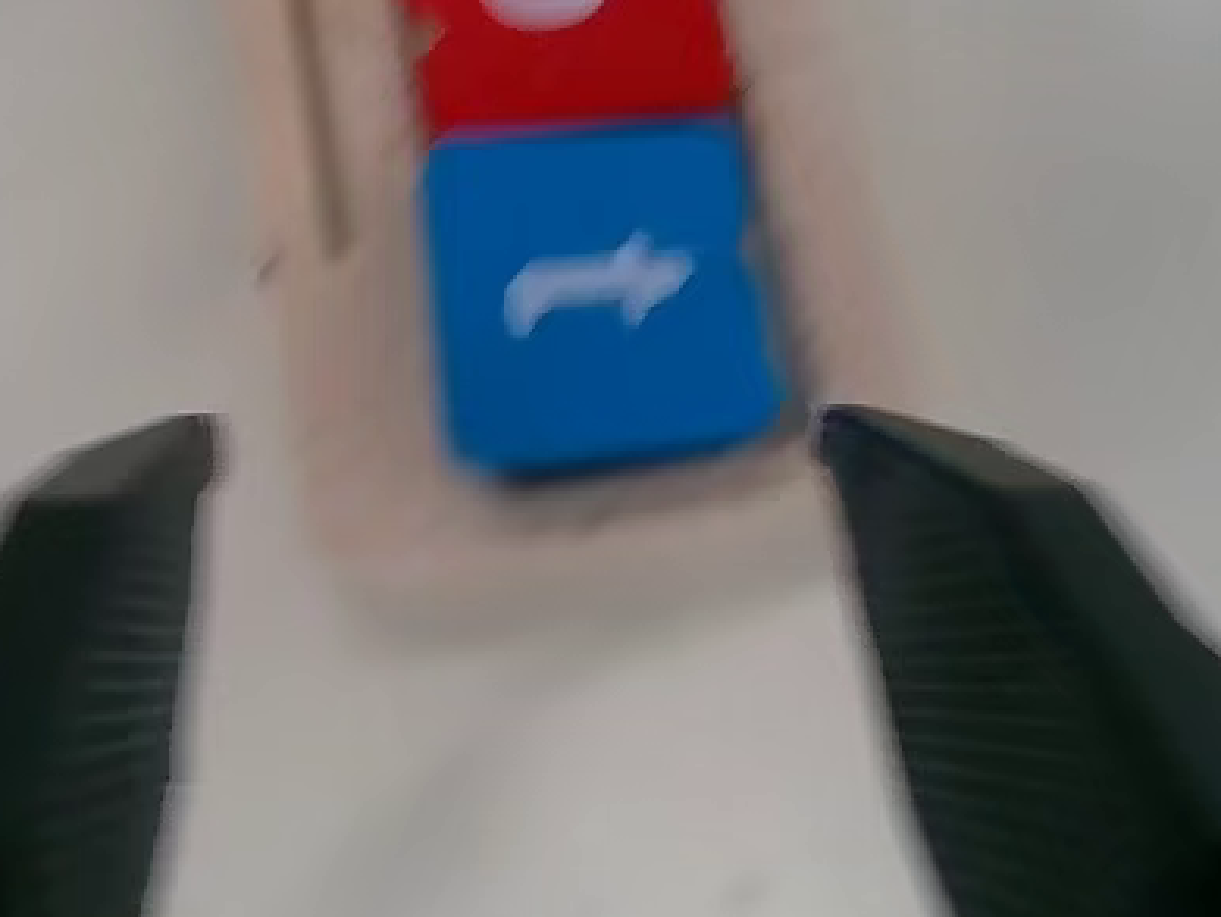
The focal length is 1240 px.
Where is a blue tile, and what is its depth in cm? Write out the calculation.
Pixel: (593, 289)
Edges: (589, 132), (619, 462)
Apparent span = sqrt((619 - 589)**2 + (462 - 132)**2) = 331 px
True span ~ 3.1 cm
Distance = focal length * true span / apparent span = 1240 * 3.1 / 331 = 11.6 cm
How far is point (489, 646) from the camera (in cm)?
12.6
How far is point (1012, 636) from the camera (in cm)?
7.1
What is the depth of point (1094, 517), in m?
0.075
